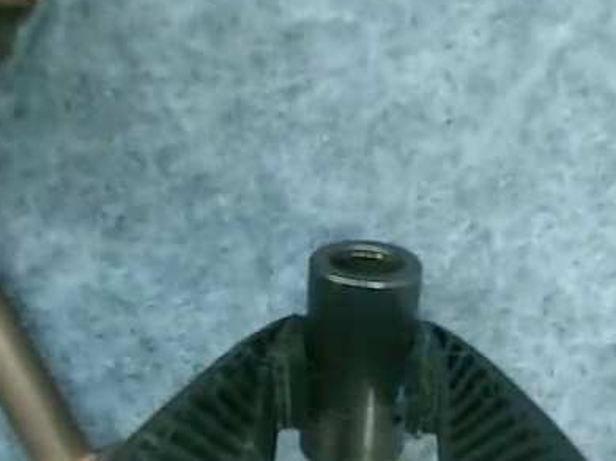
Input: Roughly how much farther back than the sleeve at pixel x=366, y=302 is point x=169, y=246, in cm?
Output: About 2.9 cm.
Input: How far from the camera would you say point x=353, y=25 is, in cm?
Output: About 12.1 cm.
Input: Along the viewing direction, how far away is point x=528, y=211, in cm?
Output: About 12.0 cm.
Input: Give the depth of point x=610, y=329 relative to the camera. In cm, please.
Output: About 12.0 cm.
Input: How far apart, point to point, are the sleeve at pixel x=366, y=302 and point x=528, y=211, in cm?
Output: About 3.5 cm.
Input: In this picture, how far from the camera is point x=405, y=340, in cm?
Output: About 11.2 cm.
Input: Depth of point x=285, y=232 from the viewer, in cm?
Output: About 13.0 cm.
